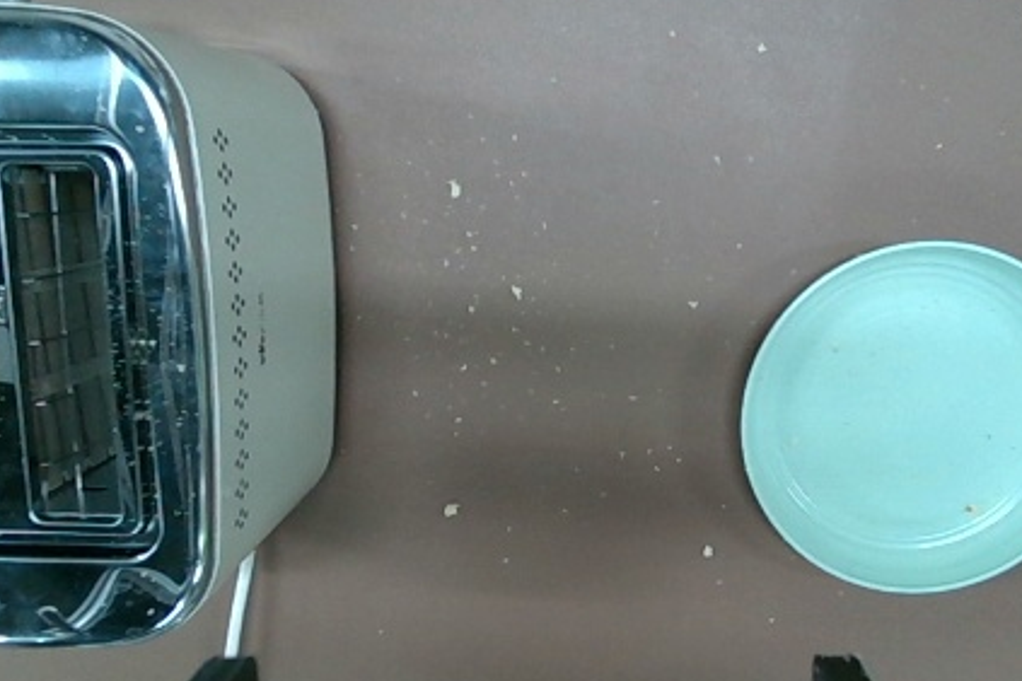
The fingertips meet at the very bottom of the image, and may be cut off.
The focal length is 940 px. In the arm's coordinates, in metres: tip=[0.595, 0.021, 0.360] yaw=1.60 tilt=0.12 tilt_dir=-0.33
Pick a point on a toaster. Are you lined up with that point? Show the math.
Toaster: at (228, 339)
Going straight down, the gripper lands at: (606, 301)
Error right in the picture ≈ -0.146 m
Error up in the picture ≈ 0.015 m (measured parallel to the ground, though from here the point appears below the landing spot)
Picture right, in the arm's axes = (cos(yaw), sin(yaw)) = (cos(1.60), sin(1.60)) = (-0.029, 1.000)
Picture up, in the arm's axes = (-sin(yaw), cos(yaw)) = (-1.000, -0.029)
Move = error right × picture right + error up × picture up = -0.146 × (-0.029, 1.000) + 0.015 × (-1.000, -0.029) = (-0.011, -0.146) m
New position = tip + move = (0.595, 0.021) + (-0.011, -0.146) = (0.584, -0.125) m
Distance to move = √((-0.011)² + (-0.146)²) = 0.146 m
Lined up (within 0.02 m)? 0.146 ≥ 0.02, so no
